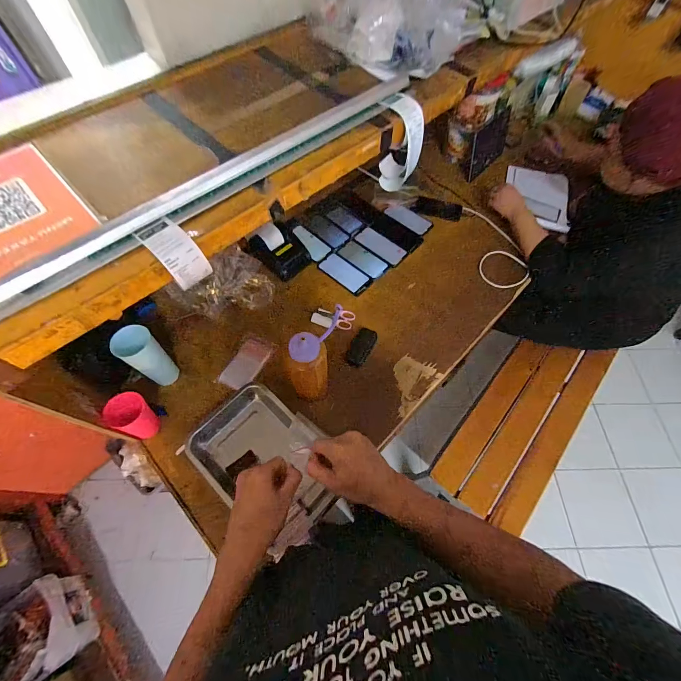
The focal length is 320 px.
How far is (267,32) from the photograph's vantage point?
749 mm

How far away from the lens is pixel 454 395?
141.0cm

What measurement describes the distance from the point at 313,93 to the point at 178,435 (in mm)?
787

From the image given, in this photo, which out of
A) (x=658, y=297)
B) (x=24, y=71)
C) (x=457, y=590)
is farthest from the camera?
(x=24, y=71)

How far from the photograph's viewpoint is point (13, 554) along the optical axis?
99.5 centimetres

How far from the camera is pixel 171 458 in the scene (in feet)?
2.305

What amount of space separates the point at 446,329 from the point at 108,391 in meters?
0.886

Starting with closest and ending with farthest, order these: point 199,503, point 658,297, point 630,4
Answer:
point 199,503 < point 658,297 < point 630,4

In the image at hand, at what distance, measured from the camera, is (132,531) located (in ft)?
4.605

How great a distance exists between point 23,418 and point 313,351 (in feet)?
3.827

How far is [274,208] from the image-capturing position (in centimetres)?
55.4

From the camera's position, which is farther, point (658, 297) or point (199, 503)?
point (658, 297)

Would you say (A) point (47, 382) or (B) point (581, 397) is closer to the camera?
(A) point (47, 382)

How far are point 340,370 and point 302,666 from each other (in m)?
0.598

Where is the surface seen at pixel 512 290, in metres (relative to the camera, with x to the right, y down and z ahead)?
(0.506, -0.147, 0.942)

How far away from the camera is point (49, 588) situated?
1.004m

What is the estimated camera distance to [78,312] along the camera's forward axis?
0.421m

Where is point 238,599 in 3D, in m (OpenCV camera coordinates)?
(-0.110, 0.281, 0.349)

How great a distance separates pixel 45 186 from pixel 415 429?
1.411 metres

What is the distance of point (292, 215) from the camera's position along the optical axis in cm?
100.3

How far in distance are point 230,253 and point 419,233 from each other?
585 millimetres

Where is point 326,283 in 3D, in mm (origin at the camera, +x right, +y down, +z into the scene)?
(-40, -165, 932)
